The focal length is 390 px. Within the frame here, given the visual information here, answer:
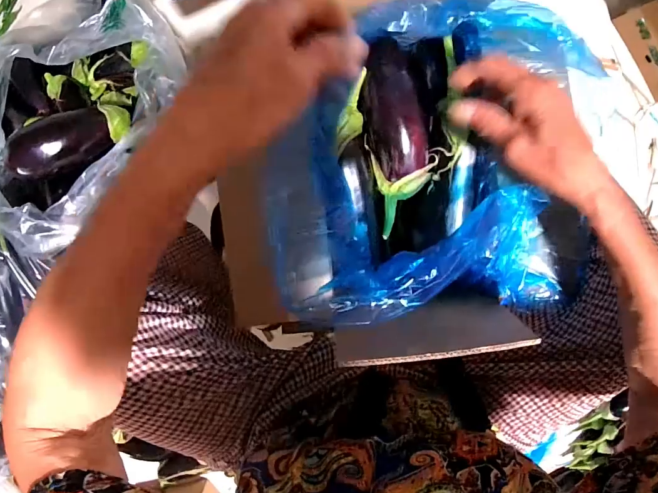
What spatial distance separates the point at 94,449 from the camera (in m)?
0.191

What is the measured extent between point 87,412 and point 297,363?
0.800 feet

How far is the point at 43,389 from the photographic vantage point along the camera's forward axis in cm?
16.2

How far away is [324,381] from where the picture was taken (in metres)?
0.406

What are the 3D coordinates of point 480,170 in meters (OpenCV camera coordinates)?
(0.156, -0.080, 0.370)

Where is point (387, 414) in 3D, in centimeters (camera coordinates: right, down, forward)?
(6.0, 16.5, 35.3)

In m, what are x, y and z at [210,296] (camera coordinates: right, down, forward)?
(-0.129, 0.054, 0.403)

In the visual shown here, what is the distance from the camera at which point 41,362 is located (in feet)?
0.530

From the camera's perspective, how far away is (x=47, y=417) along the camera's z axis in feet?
0.542

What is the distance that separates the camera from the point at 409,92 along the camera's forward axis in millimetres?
352

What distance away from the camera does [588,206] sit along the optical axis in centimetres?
22.4

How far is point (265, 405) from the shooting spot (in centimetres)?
37.9

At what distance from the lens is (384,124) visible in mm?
363

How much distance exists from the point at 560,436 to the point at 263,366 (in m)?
0.836
